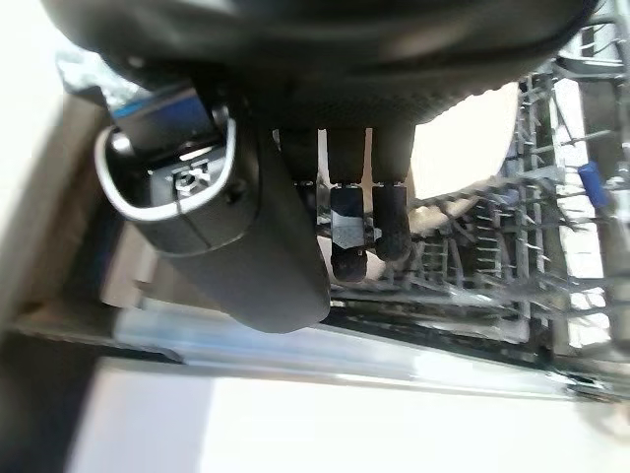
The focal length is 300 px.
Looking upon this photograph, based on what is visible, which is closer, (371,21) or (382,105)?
(371,21)

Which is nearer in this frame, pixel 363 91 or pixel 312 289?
pixel 363 91

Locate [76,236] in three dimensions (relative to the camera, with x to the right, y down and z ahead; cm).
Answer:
(-8.0, -0.4, 9.9)

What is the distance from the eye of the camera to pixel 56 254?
3.72 inches

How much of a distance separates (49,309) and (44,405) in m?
0.029

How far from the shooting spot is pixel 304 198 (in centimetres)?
12.4

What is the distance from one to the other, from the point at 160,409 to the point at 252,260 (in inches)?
3.25

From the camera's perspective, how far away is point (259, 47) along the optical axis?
1.76 inches

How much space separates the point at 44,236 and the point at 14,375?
0.137ft

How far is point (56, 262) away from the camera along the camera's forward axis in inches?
3.73

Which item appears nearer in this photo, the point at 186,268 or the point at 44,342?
the point at 186,268

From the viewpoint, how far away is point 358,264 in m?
0.133

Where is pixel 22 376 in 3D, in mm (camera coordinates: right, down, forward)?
(-87, 39, 88)

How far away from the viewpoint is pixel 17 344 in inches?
3.47

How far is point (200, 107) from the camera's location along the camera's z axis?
0.049m

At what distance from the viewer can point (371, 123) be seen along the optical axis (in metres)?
0.078

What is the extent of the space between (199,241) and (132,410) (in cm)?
8.5

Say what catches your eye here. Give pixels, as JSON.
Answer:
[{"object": "pale plate", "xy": [463, 148]}, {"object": "wire dishwasher rack", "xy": [532, 197]}]
